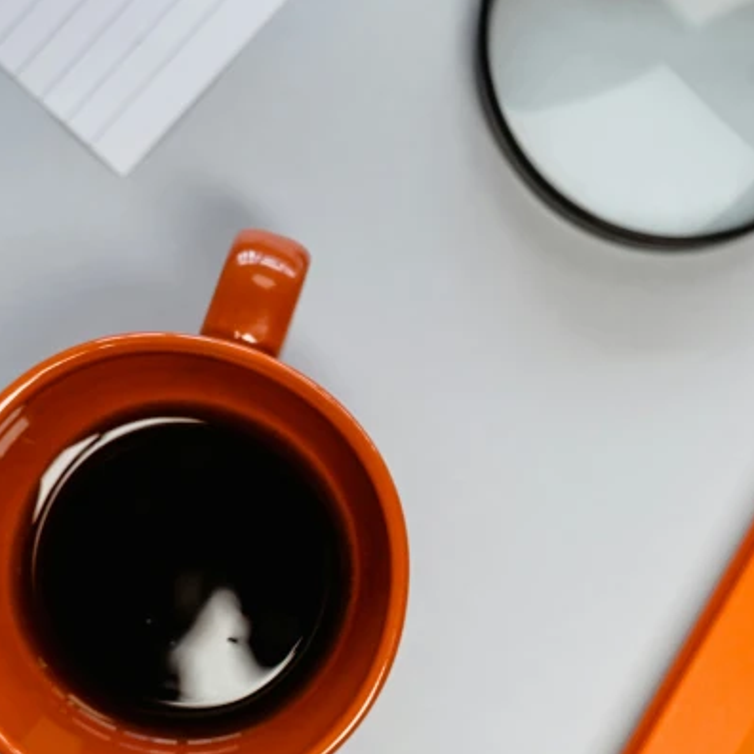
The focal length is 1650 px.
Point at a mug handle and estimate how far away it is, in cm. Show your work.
Location: (257, 290)
Edge pixels: (238, 339), (278, 237)
Size in pixels = √((278 − 238)² + (339 − 237)²) = 110 px
Physical size ≈ 2.0 cm
Distance = focal length × physical size / size in pixels = 1650 × 2.0 / 110 = 30.0 cm
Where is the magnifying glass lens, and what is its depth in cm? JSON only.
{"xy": [673, 48], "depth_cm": 34.1}
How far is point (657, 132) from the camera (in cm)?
34.2
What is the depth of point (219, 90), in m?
0.344
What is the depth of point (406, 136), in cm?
34.5
